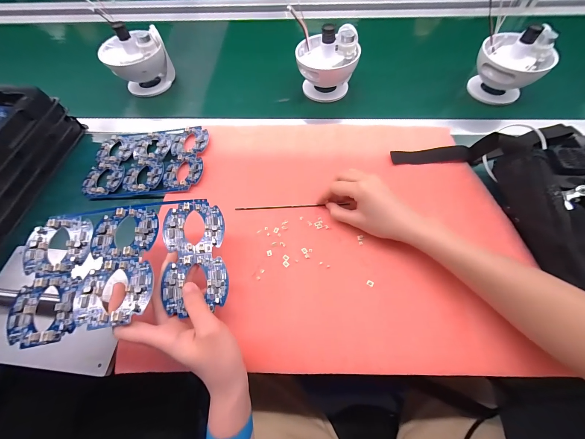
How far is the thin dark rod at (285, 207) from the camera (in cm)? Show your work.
Opposite edges: (234, 209), (349, 203)
Physical size ~ 17.3 cm
Size in pixels = sqrt((349 - 234)**2 + (209 - 203)**2) = 115 px
Focal length ~ 250 px
Depth = focal length * physical size / size in pixels = 250 * 17.3 / 115 = 37.6 cm
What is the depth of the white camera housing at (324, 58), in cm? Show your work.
Opposite edges: (328, 23), (328, 102)
Physical size ~ 15.4 cm
Size in pixels = 102 - 23 = 79 px
Depth = focal length * physical size / size in pixels = 250 * 15.4 / 79 = 48.7 cm
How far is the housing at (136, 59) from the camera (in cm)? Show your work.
Opposite edges: (98, 58), (170, 58)
Physical size ~ 14.6 cm
Size in pixels = 170 - 98 = 72 px
Depth = focal length * physical size / size in pixels = 250 * 14.6 / 72 = 50.7 cm
